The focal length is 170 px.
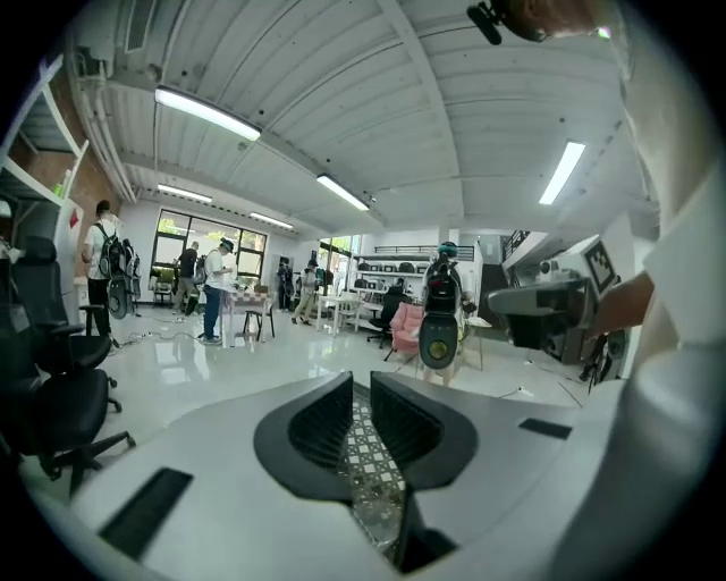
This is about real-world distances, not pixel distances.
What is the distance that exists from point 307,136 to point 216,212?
3.966 metres

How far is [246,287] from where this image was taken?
234.1 cm

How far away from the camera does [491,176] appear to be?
1.764m

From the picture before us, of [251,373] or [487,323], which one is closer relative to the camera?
[251,373]

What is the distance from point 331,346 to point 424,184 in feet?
10.455

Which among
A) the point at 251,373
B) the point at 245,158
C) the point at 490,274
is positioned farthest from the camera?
the point at 490,274

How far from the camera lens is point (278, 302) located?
16.875ft

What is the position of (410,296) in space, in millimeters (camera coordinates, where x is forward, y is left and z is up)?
(3370, -941, -139)

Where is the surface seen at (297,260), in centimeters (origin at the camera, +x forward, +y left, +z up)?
(493.6, 197.9, 89.1)

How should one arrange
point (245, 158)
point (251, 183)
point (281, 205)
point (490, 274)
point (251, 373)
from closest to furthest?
1. point (251, 373)
2. point (245, 158)
3. point (251, 183)
4. point (281, 205)
5. point (490, 274)

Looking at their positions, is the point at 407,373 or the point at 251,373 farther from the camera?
the point at 407,373

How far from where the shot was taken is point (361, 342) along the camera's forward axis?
3.284 metres

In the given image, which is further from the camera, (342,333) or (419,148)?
(342,333)

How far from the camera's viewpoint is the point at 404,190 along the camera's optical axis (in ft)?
9.219

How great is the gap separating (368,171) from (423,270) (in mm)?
2185

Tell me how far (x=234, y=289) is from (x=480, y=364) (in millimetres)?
3982

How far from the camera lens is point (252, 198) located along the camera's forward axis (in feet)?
10.476

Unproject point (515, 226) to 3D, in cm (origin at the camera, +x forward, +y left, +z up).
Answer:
(279.4, -322.6, 134.9)

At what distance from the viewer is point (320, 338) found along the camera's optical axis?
319.1 cm

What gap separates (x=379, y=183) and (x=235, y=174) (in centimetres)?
272.2

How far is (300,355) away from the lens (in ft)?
7.629

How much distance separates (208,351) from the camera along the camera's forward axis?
5.794ft

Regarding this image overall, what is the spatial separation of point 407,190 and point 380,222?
1.377 m
